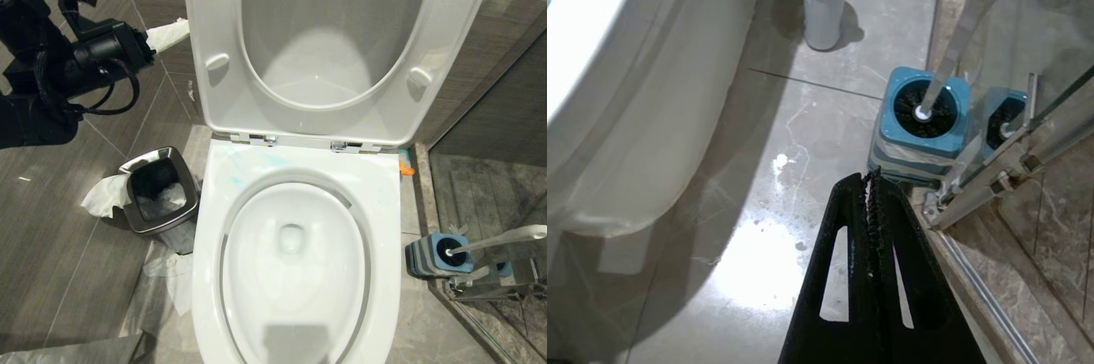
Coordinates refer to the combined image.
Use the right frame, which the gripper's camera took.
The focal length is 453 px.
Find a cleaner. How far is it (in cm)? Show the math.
Position in the image: (824, 1)
Edges: (803, 3), (843, 6)
Apparent span = sqrt((843 - 803)^2 + (6 - 3)^2) = 40 px
Real span ≈ 5.5 cm
Depth = focal length * real span / apparent span = 453 * 5.5 / 40 = 62.3 cm
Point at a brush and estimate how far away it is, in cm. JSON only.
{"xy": [930, 101], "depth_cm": 50.3}
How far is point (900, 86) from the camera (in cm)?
53.3
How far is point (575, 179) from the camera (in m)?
0.36
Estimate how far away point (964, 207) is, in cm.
49.7
